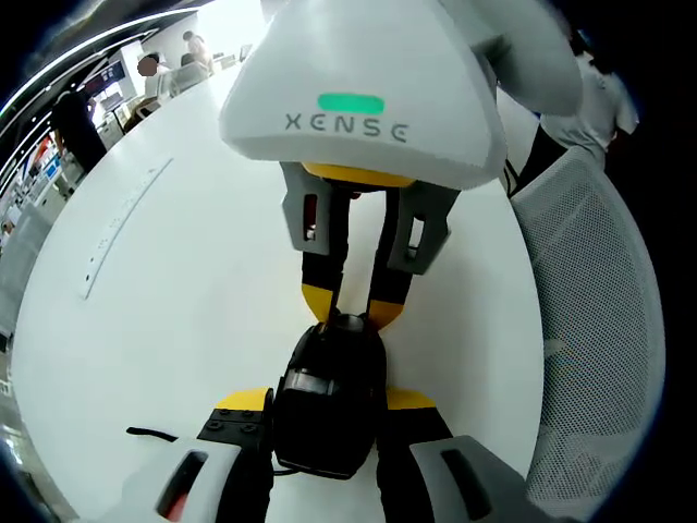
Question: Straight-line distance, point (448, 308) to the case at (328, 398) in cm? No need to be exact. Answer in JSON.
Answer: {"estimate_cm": 14}

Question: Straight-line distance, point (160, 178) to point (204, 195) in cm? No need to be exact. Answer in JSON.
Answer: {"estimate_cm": 17}

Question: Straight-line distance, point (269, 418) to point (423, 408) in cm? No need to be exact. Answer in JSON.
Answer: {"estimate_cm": 6}

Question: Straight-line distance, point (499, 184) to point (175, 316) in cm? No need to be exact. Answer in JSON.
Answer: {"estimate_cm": 44}

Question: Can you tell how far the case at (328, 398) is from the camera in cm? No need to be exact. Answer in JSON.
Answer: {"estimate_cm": 8}

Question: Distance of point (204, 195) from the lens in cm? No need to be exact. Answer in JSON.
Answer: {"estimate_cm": 27}

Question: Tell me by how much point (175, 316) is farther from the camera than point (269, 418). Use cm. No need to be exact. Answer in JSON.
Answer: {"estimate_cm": 11}

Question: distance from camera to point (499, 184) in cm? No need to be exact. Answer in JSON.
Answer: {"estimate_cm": 25}

